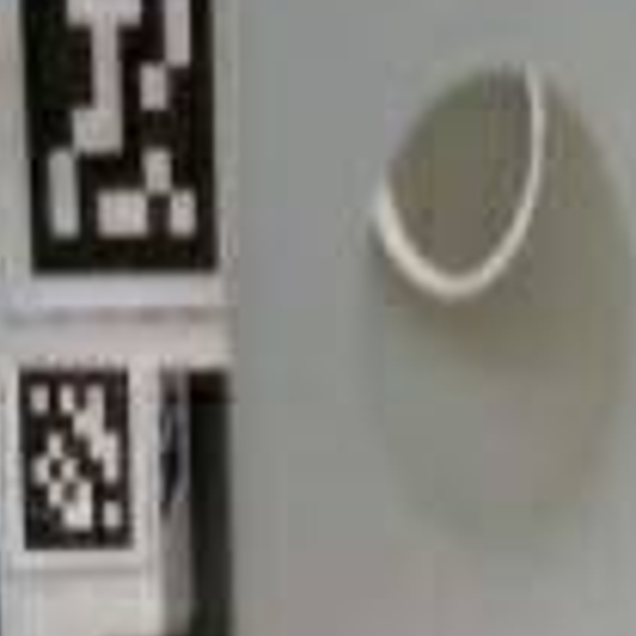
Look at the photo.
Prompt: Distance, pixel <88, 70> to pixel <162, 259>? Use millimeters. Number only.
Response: 13

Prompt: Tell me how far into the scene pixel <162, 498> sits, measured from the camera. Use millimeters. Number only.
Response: 172

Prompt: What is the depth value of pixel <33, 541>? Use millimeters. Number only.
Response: 173

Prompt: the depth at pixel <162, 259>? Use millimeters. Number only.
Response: 100

